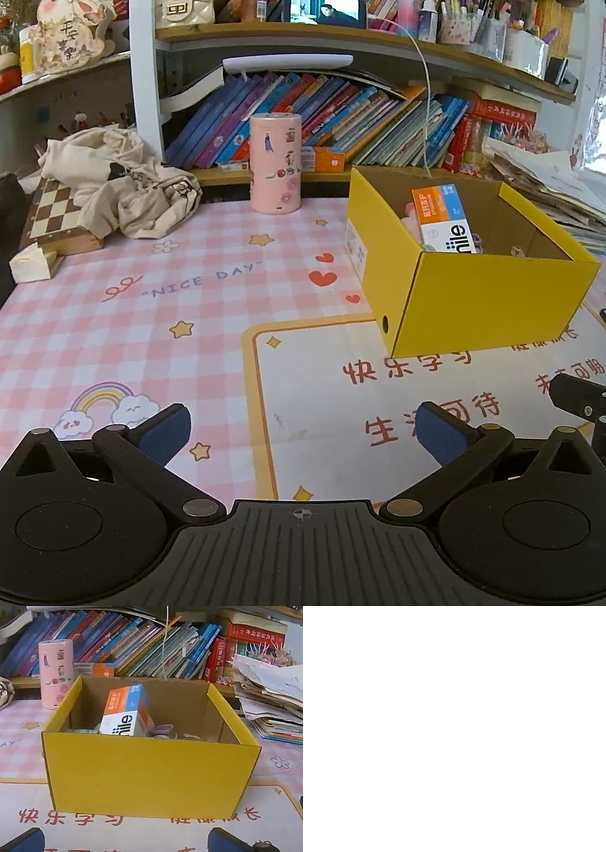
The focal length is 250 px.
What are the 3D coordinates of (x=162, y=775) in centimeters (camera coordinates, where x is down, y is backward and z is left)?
(5.0, -27.4, -1.2)

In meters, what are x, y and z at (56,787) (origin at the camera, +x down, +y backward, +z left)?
(0.066, -0.276, 0.110)

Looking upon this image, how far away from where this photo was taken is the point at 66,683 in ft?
1.826

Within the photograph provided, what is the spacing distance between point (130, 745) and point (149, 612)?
53.4cm

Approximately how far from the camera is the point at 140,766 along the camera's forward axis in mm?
266

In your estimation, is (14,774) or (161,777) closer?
(161,777)

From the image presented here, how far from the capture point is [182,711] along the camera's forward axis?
0.462 meters

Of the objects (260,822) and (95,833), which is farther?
(260,822)

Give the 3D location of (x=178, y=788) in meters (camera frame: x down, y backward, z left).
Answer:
(0.066, -0.283, -0.031)

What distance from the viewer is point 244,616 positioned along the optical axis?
664mm

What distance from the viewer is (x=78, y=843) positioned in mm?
257

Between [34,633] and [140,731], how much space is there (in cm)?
50.4

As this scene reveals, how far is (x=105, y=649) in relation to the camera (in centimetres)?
67.8

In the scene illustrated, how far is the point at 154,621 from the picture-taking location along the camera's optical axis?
64.4cm

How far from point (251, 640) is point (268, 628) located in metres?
0.074

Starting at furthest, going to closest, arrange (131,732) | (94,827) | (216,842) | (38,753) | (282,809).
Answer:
(38,753), (282,809), (131,732), (94,827), (216,842)

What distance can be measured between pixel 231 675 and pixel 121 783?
0.603 metres

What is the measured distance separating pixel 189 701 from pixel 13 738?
0.341 m

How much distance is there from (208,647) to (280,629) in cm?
25.8

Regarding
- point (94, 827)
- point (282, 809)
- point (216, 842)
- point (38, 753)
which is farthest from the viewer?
point (38, 753)

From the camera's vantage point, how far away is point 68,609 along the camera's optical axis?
2.008ft

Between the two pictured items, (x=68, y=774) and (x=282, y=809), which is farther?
(x=282, y=809)

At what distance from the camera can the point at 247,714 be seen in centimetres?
54.5
